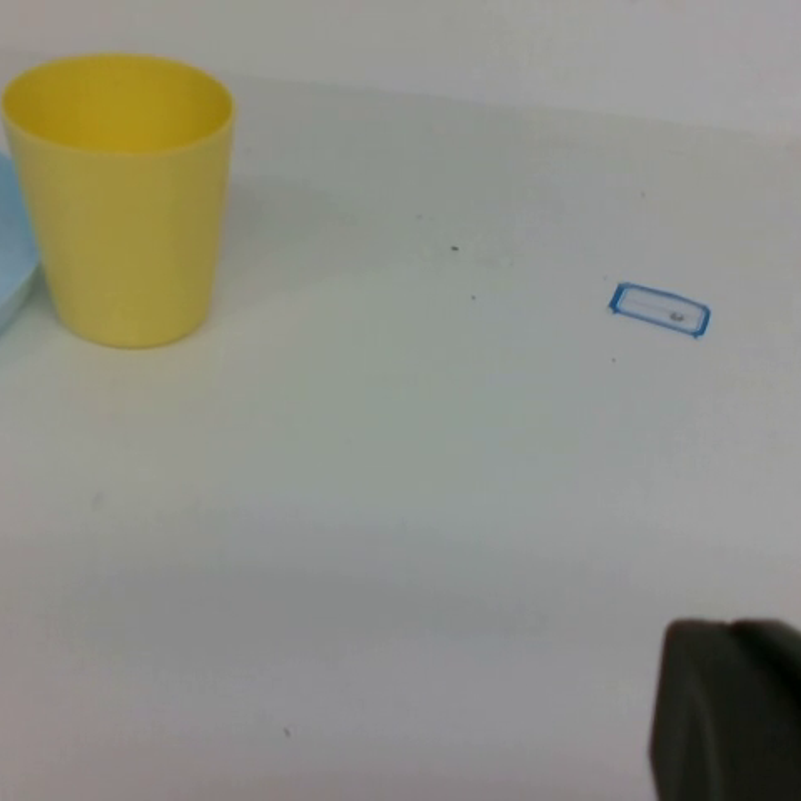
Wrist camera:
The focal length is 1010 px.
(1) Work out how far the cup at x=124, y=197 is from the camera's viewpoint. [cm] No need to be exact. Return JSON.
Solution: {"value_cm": 33}
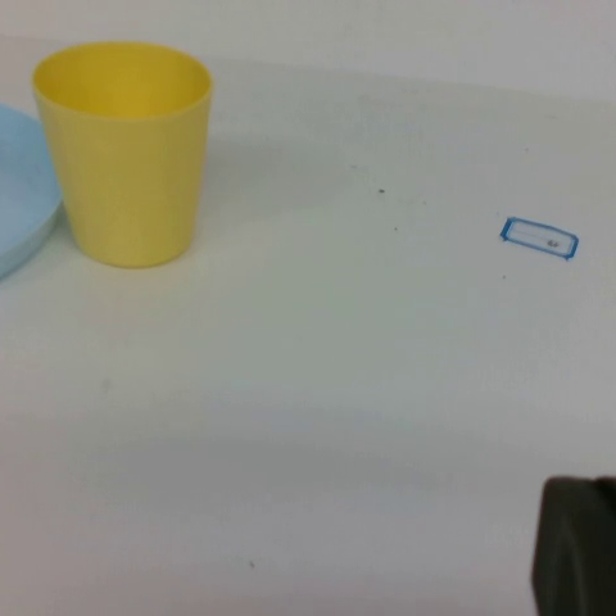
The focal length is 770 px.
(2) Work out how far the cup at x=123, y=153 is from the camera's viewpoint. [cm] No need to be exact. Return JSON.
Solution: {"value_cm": 33}
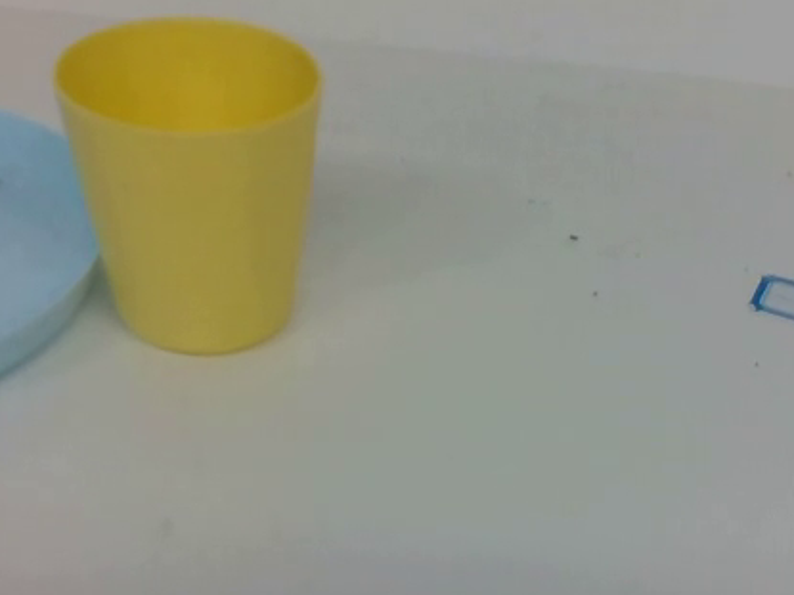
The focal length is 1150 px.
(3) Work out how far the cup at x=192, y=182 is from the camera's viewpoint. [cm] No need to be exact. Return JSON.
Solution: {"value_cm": 33}
